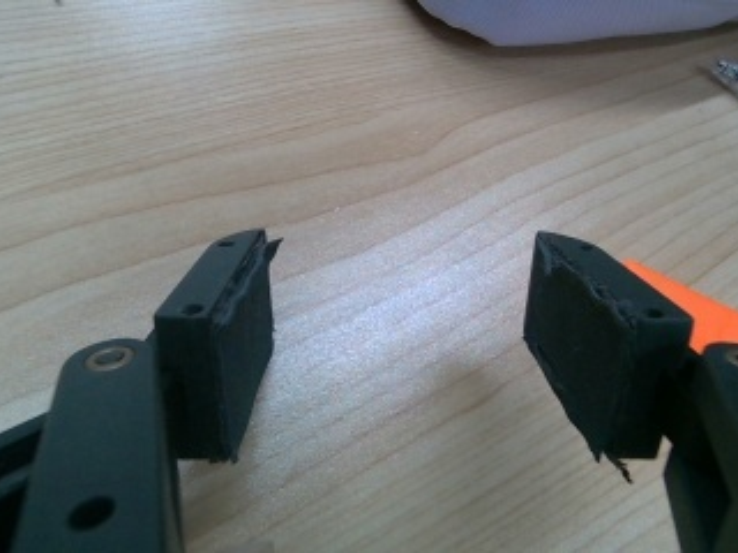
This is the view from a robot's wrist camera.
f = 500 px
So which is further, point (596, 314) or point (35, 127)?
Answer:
point (35, 127)
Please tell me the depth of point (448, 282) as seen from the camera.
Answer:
around 12.5 centimeters
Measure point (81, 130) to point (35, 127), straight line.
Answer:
around 1.0 centimeters
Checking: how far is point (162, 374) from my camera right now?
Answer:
around 6.8 centimeters
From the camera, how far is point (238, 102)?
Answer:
around 14.0 centimeters
